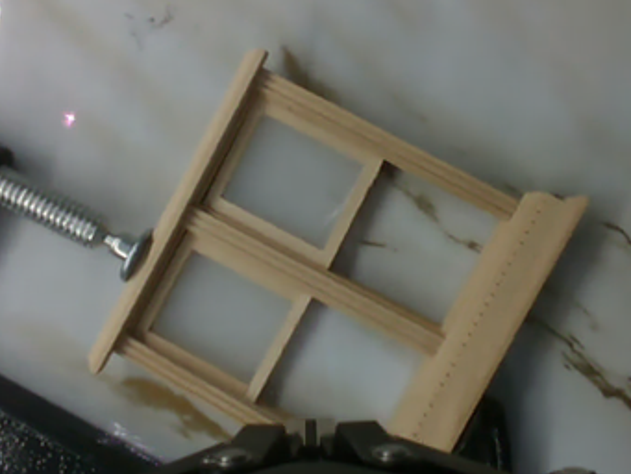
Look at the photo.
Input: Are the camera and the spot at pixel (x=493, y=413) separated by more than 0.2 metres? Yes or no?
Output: Yes
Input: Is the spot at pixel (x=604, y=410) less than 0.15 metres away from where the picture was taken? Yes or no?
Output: No
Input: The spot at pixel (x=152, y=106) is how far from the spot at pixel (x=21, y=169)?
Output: 0.063 metres
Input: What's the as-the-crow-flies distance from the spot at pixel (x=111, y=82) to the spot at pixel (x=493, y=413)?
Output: 0.209 metres
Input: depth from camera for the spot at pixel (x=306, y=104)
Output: 0.336 metres
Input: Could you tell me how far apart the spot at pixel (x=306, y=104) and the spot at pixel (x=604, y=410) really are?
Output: 0.175 metres
